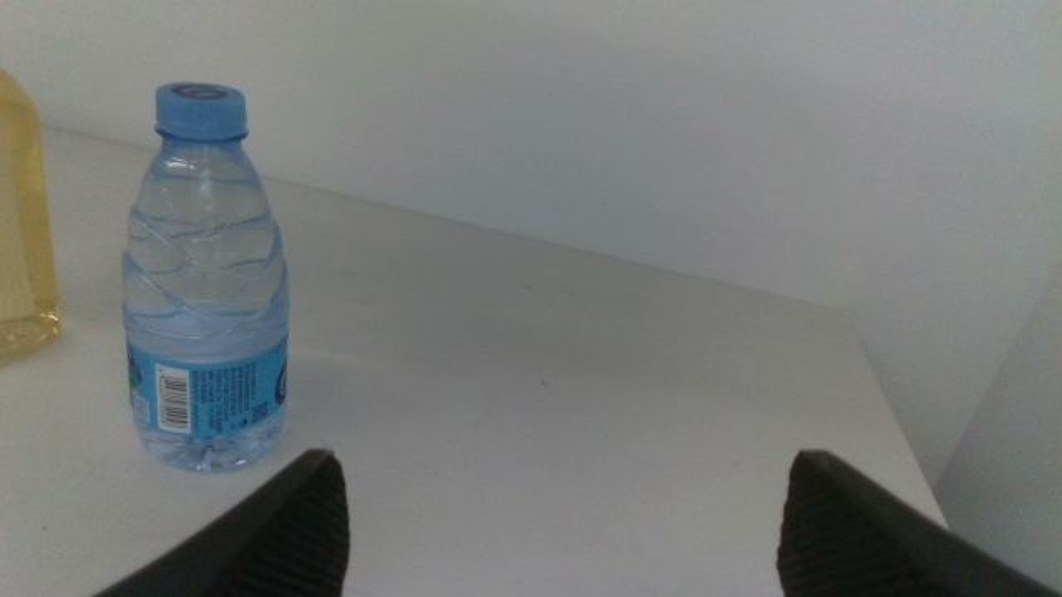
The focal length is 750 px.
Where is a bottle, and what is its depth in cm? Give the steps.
Pixel: (204, 271)
Edges: (205, 85), (205, 470)
Size in pixels = 470 - 85 = 385 px
True size ≈ 16.7 cm
Distance = focal length × true size / size in pixels = 750 × 16.7 / 385 = 32.5 cm
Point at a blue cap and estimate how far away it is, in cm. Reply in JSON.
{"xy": [201, 110], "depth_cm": 28.2}
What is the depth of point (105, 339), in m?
0.413
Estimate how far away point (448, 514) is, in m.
0.349
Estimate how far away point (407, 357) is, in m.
0.454
